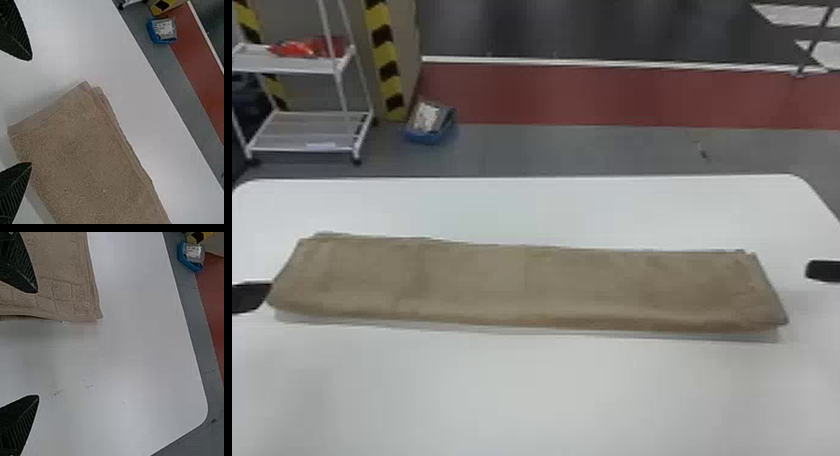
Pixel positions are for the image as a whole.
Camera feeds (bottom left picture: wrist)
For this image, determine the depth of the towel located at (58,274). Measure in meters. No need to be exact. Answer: 0.30 m from the camera.
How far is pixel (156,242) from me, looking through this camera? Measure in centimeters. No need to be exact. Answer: Around 46 cm.
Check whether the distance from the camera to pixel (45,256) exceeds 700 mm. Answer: No
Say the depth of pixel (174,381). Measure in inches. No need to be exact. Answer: About 16 in.
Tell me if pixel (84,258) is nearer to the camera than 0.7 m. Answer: Yes
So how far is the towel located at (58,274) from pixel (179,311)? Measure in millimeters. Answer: roughly 279 mm
